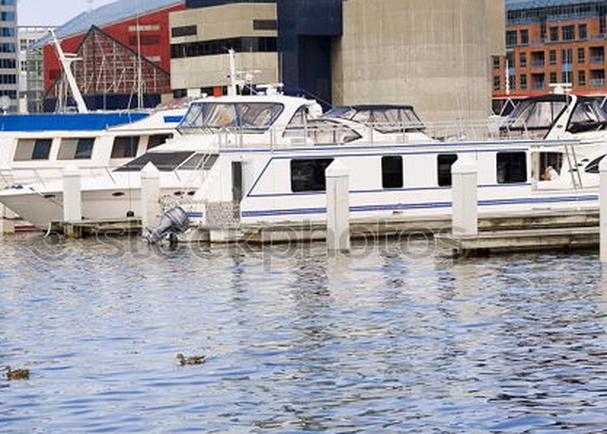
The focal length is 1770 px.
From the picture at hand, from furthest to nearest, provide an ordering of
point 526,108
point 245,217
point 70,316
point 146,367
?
point 526,108 → point 245,217 → point 70,316 → point 146,367

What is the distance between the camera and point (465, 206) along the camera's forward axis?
4898 cm

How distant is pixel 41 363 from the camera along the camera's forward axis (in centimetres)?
3073

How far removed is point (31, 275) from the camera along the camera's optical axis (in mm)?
48834

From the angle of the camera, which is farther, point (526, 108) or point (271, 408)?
point (526, 108)

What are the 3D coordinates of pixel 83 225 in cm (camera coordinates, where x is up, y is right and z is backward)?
(-26, -729, -5862)

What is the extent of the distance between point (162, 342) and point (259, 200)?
21919 mm

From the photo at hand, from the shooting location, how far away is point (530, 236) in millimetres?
49120

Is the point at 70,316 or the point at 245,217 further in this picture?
the point at 245,217

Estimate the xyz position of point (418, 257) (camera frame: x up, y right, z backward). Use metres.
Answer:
(-1.14, 3.28, -50.71)

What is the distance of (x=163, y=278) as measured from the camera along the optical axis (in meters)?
46.0

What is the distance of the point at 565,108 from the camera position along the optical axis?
210 ft

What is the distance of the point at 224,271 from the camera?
47.5 meters

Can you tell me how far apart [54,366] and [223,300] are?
1033cm

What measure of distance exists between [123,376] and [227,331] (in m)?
6.10

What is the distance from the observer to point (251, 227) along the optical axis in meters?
53.9

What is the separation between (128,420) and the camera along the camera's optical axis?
80.8 feet

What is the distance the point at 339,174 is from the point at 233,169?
5.94m

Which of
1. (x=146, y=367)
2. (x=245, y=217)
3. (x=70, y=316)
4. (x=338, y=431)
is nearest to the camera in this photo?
(x=338, y=431)

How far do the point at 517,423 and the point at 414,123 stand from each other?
3965 cm

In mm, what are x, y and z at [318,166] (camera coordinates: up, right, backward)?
(1564, 452, -55290)

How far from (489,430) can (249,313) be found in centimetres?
1482
